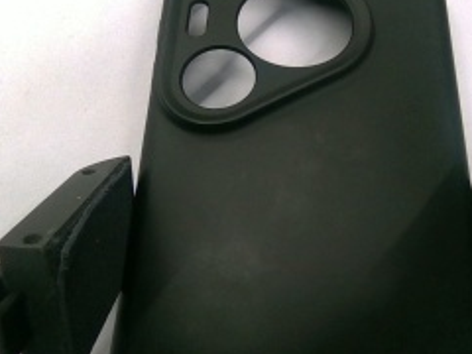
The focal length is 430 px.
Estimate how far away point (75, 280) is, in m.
0.064
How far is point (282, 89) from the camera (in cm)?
9.2
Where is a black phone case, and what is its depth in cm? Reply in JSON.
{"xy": [305, 297], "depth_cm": 7.9}
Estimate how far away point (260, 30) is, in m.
0.124
